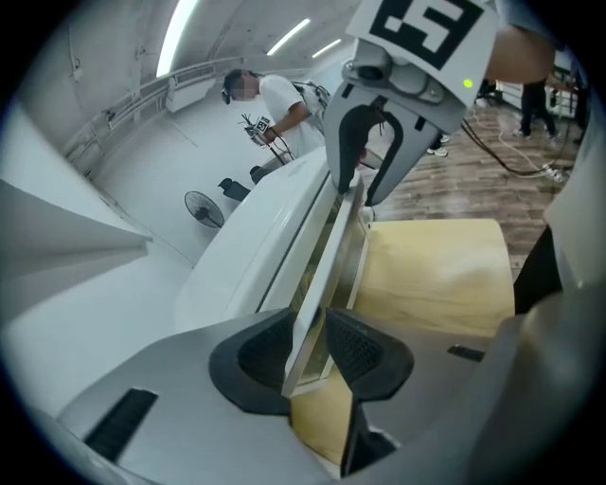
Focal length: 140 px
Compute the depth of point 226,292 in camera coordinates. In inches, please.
5.1 inches
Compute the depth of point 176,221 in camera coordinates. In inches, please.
74.7 inches
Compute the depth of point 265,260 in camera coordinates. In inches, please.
5.2 inches
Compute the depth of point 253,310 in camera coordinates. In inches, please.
4.5 inches
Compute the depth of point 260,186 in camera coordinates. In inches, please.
13.1 inches
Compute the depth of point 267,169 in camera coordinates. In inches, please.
105.5 inches
